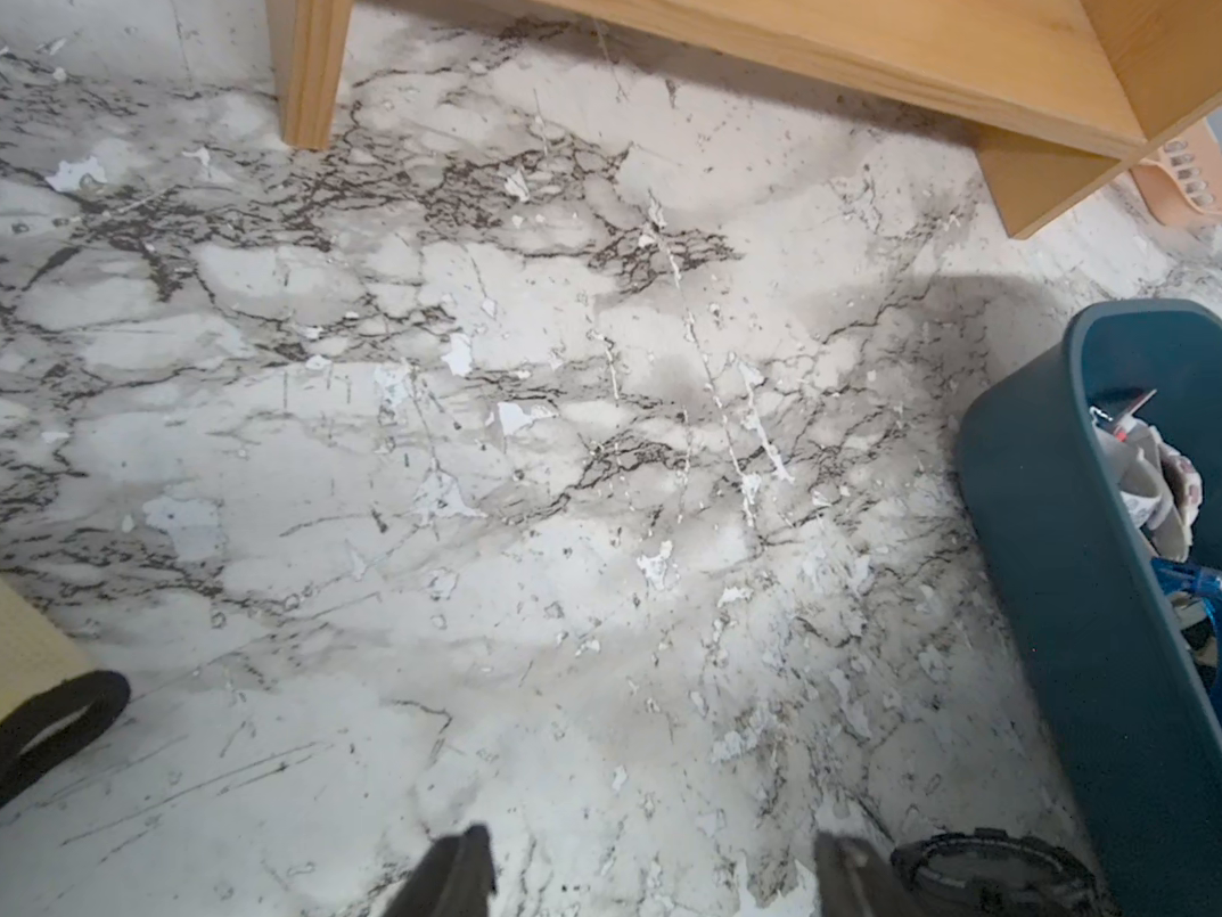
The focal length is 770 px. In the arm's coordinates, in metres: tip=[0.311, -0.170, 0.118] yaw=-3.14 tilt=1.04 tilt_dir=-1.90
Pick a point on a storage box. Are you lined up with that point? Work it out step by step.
Storage box: at (1068, 499)
Spot straight below the gripper: (429, 871)
Offset right in the picture ≈ 0.189 m
Offset up in the picture ≈ 0.104 m
Picture right, in the arm's axes = (cos(yaw), sin(yaw)) = (cos(-3.14), sin(-3.14)) = (-1.000, -0.002)
Picture up, in the arm's axes = (-sin(yaw), cos(yaw)) = (0.002, -1.000)
Move = offset right * picture right + offset up * picture up = 0.189 * (-1.000, -0.002) + 0.104 * (0.002, -1.000) = (-0.189, -0.104) m
Target = tip + move = (0.311, -0.170) + (-0.189, -0.104) = (0.122, -0.274) m
Distance to move = sqrt((-0.189)^2 + (-0.104)^2) = 0.216 m
Lined up (within 0.02 m)? 0.216 >= 0.02, so no
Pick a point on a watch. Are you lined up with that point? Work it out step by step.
Watch: at (1006, 893)
Spot straight below the gripper: (429, 871)
Offset right in the picture ≈ 0.141 m
Offset up in the picture ≈ -0.005 m
Picture right, in the arm's axes = (cos(yaw), sin(yaw)) = (cos(-3.14), sin(-3.14)) = (-1.000, -0.002)
Picture up, in the arm's axes = (-sin(yaw), cos(yaw)) = (0.002, -1.000)
Move = offset right * picture right + offset up * picture up = 0.141 * (-1.000, -0.002) + (-0.005) * (0.002, -1.000) = (-0.141, 0.005) m
Target = tip + move = (0.311, -0.170) + (-0.141, 0.005) = (0.170, -0.165) m
Distance to move = sqrt((-0.141)^2 + 0.005^2) = 0.141 m
Lined up (within 0.02 m)? 0.141 >= 0.02, so no
